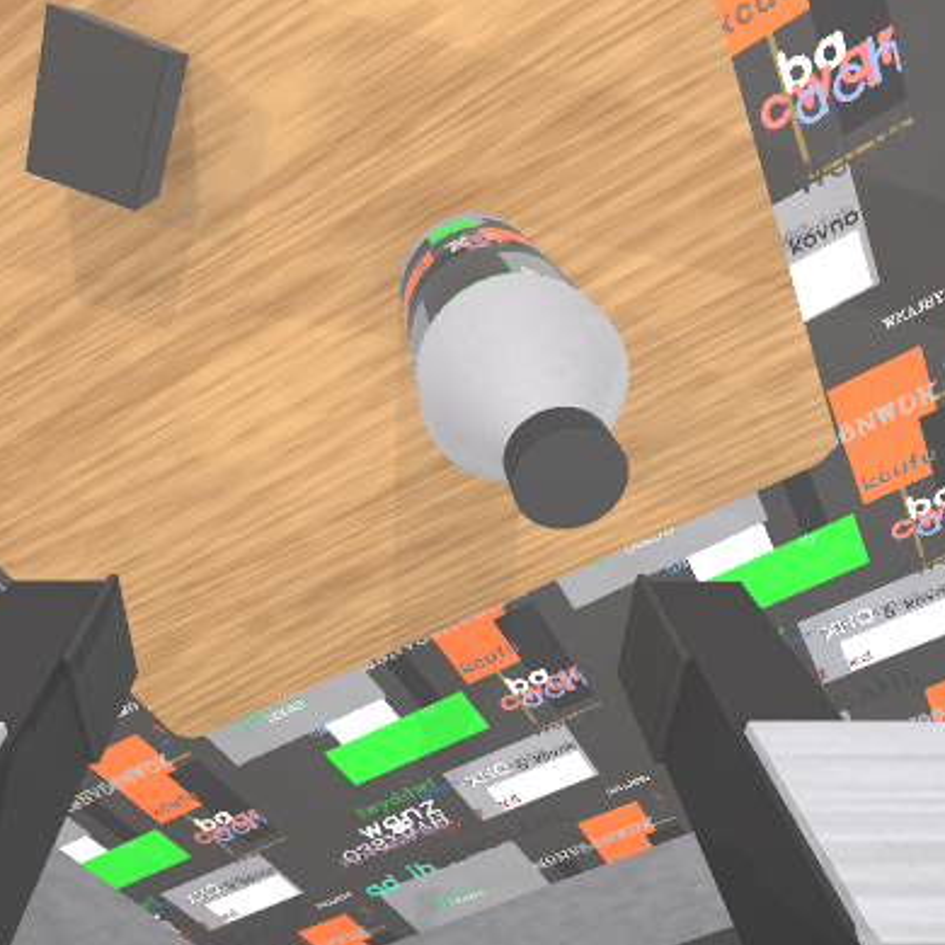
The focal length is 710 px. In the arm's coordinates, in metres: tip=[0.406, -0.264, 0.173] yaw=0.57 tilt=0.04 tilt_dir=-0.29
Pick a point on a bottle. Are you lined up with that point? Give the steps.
Bottle: pixel (514, 369)
Spot straight below the gripper: (365, 246)
Gap right in the image ≈ 0.041 m
Gap up in the image ≈ -0.001 m
Image right, in the arm's axes = (cos(yaw), sin(yaw)) = (cos(0.57), sin(0.57)) = (0.842, 0.540)
Image up, in the arm's axes = (-sin(yaw), cos(yaw)) = (-0.540, 0.842)
Move = gap right × image right + gap up × image up = 0.041 × (0.842, 0.540) + (-0.001) × (-0.540, 0.842) = (0.035, 0.021) m
Target = tip + move = (0.406, -0.264) + (0.035, 0.021) = (0.441, -0.243) m
Distance to move = √(0.035² + 0.021²) = 0.041 m
Lined up (within 0.02 m)? 0.041 ≥ 0.02, so no
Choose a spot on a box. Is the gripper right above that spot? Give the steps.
Box: pixel (102, 107)
Spot straight below the gripper: (365, 246)
Gap right in the image ≈ -0.100 m
Gap up in the image ≈ 0.061 m
Image right, in the arm's axes = (cos(yaw), sin(yaw)) = (cos(0.57), sin(0.57)) = (0.842, 0.540)
Image up, in the arm's axes = (-sin(yaw), cos(yaw)) = (-0.540, 0.842)
Move = gap right × image right + gap up × image up = -0.100 × (0.842, 0.540) + 0.061 × (-0.540, 0.842) = (-0.117, -0.003) m
Target = tip + move = (0.406, -0.264) + (-0.117, -0.003) = (0.289, -0.267) m
Distance to move = √((-0.117)² + (-0.003)²) = 0.117 m
Lined up (within 0.02 m)? 0.117 ≥ 0.02, so no
